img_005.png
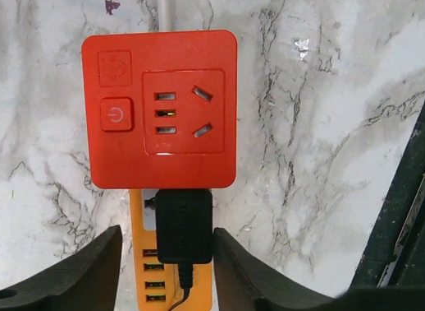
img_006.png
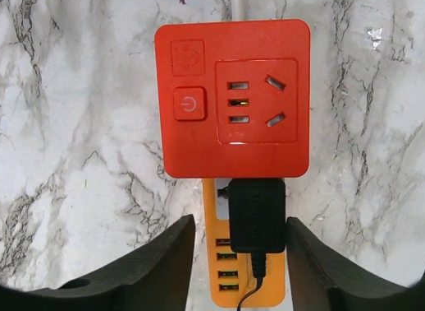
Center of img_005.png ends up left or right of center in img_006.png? Right.
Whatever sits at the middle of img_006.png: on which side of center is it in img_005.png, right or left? Left.
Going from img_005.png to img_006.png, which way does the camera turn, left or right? Left.
